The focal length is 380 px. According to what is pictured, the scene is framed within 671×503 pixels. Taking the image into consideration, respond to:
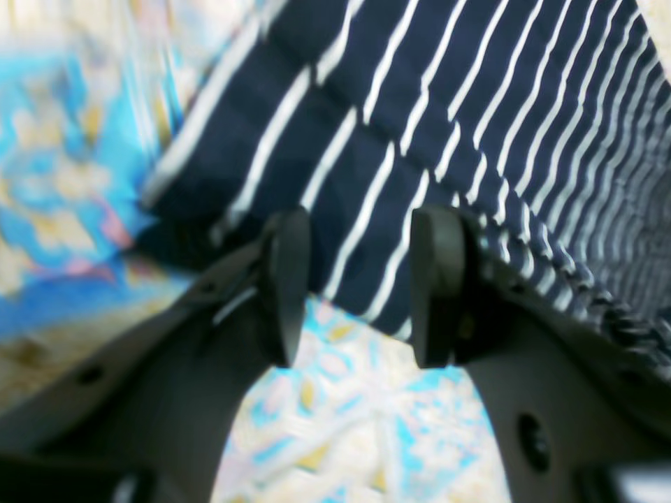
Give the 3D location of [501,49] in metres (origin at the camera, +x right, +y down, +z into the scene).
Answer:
(0.112, -0.135, 0.245)

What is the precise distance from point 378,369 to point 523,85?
0.22m

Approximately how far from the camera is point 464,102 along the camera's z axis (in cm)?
22.8

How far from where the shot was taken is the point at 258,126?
166 millimetres

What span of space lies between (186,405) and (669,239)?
557 mm

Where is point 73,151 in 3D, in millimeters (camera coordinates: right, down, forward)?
(-87, -33, 136)

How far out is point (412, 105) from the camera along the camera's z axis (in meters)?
0.21

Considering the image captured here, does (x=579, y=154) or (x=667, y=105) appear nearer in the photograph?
(x=579, y=154)

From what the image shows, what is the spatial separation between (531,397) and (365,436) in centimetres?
14.6

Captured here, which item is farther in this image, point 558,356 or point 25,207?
point 25,207

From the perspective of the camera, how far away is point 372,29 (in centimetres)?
19.2

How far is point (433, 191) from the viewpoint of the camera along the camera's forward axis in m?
0.21

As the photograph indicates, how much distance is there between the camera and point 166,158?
149 mm

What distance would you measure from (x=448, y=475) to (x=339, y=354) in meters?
0.12

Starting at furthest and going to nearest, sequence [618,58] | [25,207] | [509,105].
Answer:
[618,58] → [509,105] → [25,207]

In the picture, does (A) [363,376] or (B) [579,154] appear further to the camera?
(B) [579,154]

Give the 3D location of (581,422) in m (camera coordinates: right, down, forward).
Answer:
(0.040, 0.028, 0.057)

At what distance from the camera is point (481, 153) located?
23.7 centimetres

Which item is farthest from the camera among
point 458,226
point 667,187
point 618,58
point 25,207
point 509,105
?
point 667,187

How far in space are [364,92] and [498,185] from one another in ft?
0.38

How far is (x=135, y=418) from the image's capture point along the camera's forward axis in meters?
0.06

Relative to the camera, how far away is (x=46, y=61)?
13.2 cm

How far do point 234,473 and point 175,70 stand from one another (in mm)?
164
